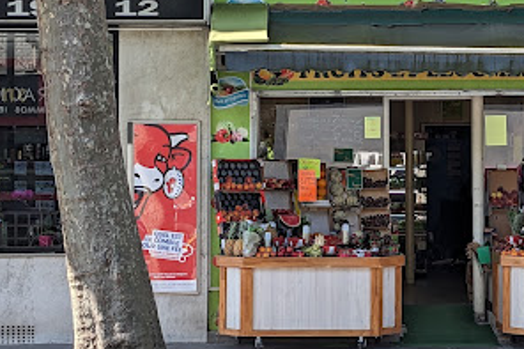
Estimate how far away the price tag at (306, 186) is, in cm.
1134.4
